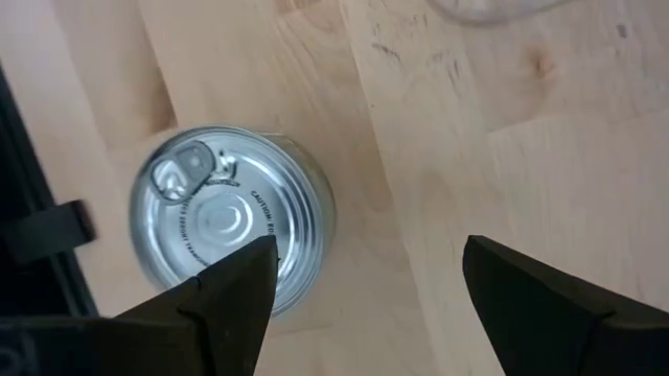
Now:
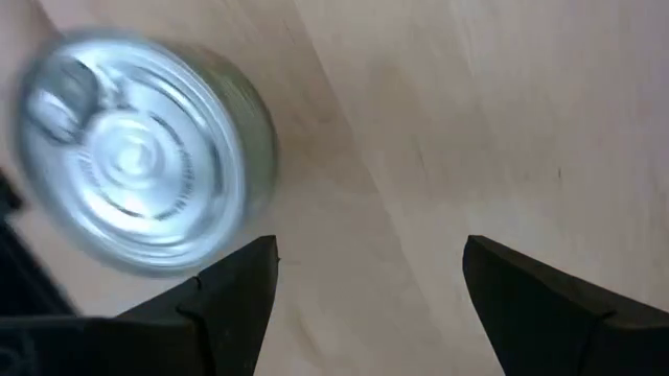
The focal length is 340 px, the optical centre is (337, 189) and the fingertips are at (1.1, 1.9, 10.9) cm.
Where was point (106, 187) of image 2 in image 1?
[193, 241]
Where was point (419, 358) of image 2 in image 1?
out of view
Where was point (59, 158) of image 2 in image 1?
[161, 213]
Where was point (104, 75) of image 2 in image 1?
[222, 159]
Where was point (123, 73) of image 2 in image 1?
[238, 159]
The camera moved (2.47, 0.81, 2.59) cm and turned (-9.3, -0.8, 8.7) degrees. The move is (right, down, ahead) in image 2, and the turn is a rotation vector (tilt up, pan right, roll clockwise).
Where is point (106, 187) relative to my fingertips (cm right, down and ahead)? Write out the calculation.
Match in image 1: (193, 241)
Lens distortion: small
With the camera's turn undone = (193, 241) rotated by (9.3, 0.8, -8.7) degrees = (206, 206)
Disparity in x = 206 - 106 = 100 px
Pixels from centre = 206 - 337 = -131 px
Depth = (focal length × move right - pixels from centre × move ahead) / disparity = (340 × 2.47 - (-131) × 2.59) / 100 = (839.8 - (-339.29)) / 100 = 1179.09 / 100 = 11.8 cm
Right of the camera = (x - centre x) × depth / focal length = (106 - 337) × 11.8 / 340 = -8.0 cm
Down from the camera = (y - centre y) × depth / focal length = (187 - 189) × 11.8 / 340 = -0.1 cm
Offset = (right, down, depth) - fingertips = (-8.0, -0.1, 11.8) - (1.1, 1.9, 10.9) = (-9.1, -2.0, 0.9) cm
Would the fingertips close on that exact spot? no
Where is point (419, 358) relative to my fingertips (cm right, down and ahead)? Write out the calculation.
Match in image 1: out of view, so can't triangulate
Estimated depth ≈ 16.3 cm
Right of the camera = (x - centre x) × depth / focal length = (419 - 337) × 16.3 / 340 = 3.9 cm
Down from the camera = (y - centre y) × depth / focal length = (358 - 189) × 16.3 / 340 = 8.1 cm
Offset = (right, down, depth) - fingertips = (3.9, 8.1, 16.3) - (1.1, 1.9, 10.9) = (2.8, 6.2, 5.4) cm
Would the fingertips close on that exact spot? no
